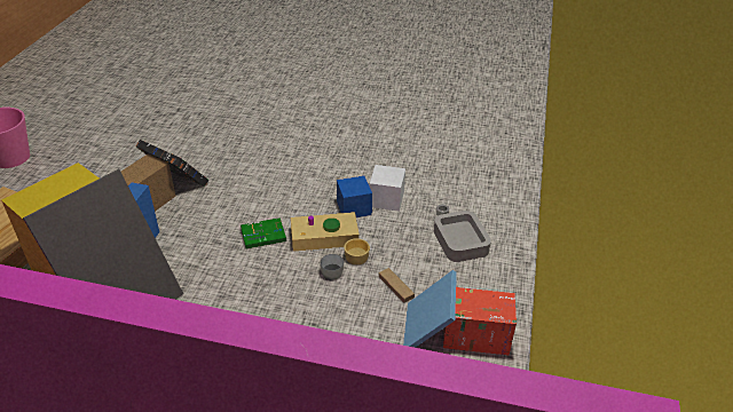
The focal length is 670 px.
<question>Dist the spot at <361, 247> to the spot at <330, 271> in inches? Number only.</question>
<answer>3.0</answer>
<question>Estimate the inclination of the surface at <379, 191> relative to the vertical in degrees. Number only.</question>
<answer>0</answer>
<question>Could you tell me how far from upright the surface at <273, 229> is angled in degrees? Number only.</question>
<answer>90</answer>
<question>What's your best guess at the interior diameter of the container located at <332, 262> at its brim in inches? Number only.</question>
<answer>1.2</answer>
